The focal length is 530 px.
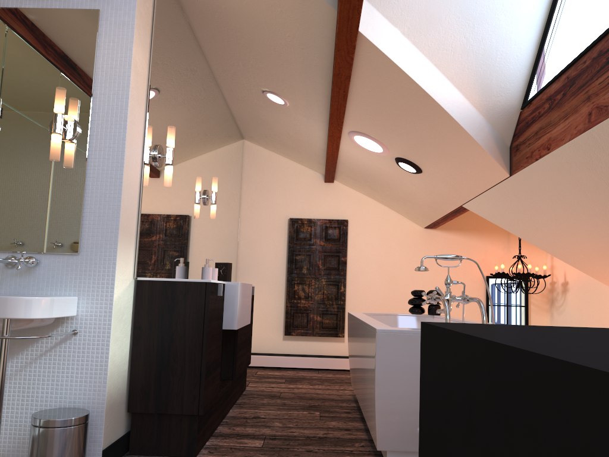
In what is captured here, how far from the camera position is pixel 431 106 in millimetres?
2954

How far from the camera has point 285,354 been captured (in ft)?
18.5

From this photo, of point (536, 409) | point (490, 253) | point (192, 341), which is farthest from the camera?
point (490, 253)

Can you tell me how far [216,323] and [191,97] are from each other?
1641 millimetres

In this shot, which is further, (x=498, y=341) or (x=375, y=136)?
(x=375, y=136)

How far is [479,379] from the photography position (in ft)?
1.40

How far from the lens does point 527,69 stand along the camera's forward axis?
2.96 metres

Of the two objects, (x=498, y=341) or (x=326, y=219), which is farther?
(x=326, y=219)

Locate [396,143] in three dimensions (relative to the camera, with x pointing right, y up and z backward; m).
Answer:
(0.67, 0.76, -3.80)

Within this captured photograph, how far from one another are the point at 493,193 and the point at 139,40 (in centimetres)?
243

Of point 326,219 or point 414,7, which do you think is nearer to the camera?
point 414,7

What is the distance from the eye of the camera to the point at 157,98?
282 centimetres

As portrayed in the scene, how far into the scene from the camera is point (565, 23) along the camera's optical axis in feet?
8.81

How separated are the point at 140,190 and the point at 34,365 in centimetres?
94

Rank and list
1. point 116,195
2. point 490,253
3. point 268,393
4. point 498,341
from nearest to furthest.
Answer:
point 498,341 → point 116,195 → point 268,393 → point 490,253

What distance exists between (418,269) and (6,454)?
2040mm

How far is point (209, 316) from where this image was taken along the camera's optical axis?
8.44ft

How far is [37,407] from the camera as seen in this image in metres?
2.31

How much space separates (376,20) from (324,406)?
2549mm

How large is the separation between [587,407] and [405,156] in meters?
3.83

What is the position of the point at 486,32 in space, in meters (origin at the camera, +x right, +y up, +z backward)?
(0.97, 1.16, -2.81)

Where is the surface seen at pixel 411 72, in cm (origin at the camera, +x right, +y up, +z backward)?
(56, 93, -277)

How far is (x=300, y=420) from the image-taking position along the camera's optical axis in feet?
11.0
